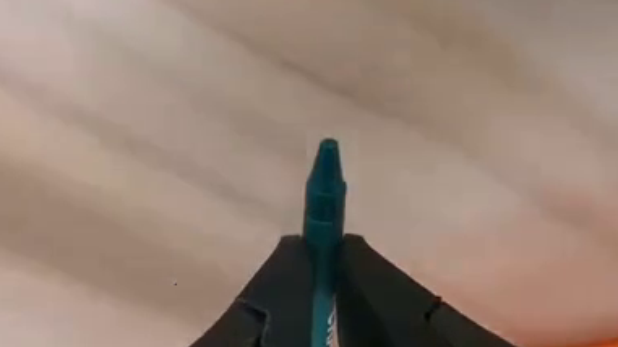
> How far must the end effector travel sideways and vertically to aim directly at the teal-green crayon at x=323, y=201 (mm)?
left: 2; up: 14
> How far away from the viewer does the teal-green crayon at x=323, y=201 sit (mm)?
99
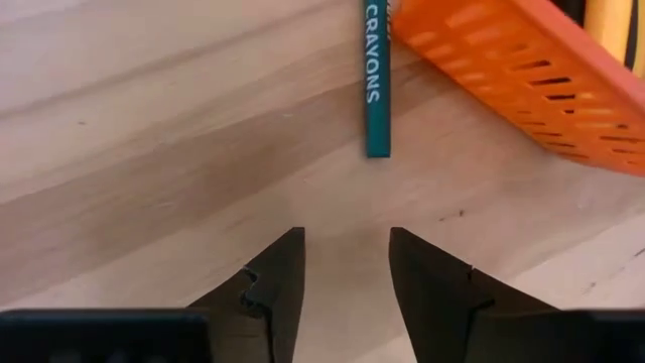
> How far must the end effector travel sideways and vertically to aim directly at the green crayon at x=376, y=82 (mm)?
right: 9; up: 49
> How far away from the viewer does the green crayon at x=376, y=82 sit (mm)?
112
